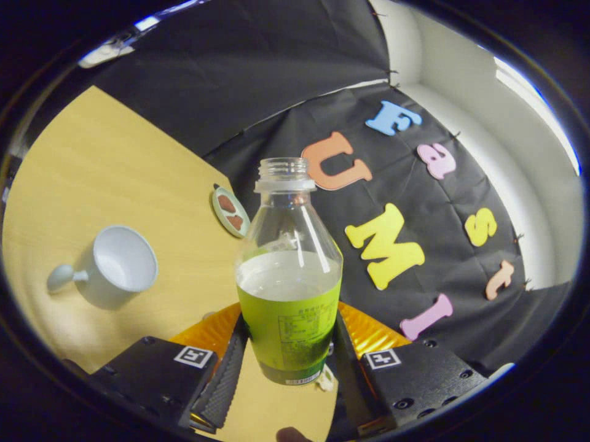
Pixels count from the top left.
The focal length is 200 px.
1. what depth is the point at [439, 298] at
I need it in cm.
63.7 cm
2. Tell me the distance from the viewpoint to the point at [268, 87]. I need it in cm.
72.4 cm
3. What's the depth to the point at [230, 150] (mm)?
908 mm
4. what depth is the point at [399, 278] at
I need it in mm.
698 mm
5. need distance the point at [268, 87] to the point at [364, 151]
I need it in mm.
586 mm
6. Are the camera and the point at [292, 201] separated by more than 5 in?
no
